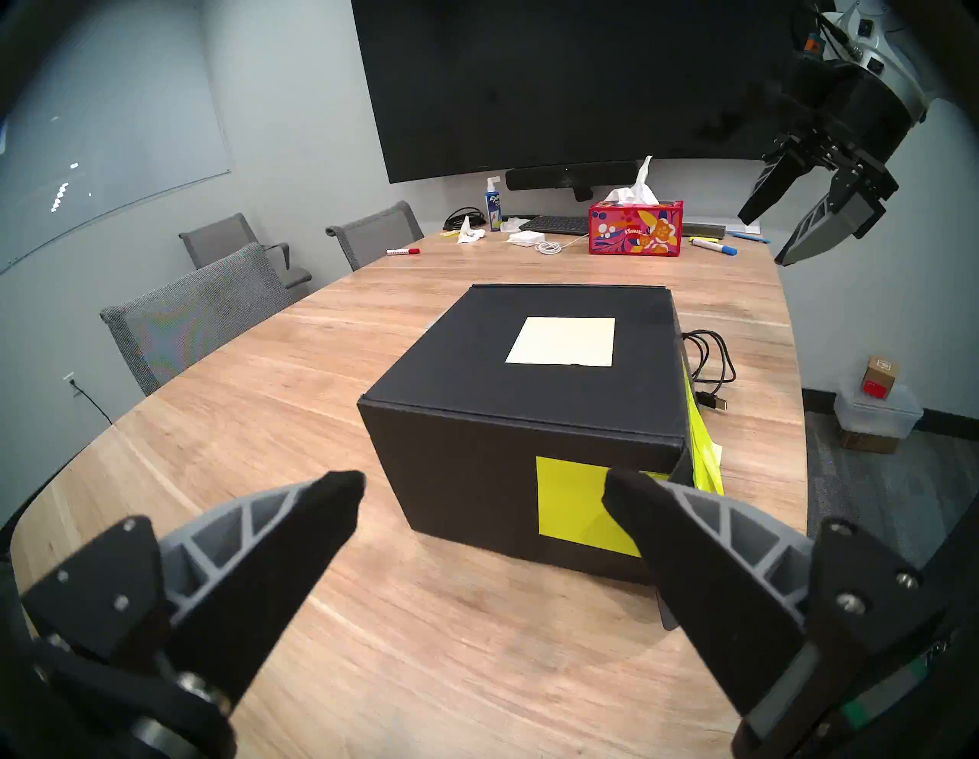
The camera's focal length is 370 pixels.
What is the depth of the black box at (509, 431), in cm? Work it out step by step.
Actual size ≈ 20.8 cm
Endpoints: (368, 430), (688, 434)
Size in the image = √((688 - 368)² + (434 - 430)²) = 320 px
Distance = focal length · actual size / size in the image = 370 · 20.8 / 320 = 24.1 cm
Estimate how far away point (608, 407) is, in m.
0.217
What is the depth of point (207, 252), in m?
2.026
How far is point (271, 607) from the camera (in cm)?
6.7
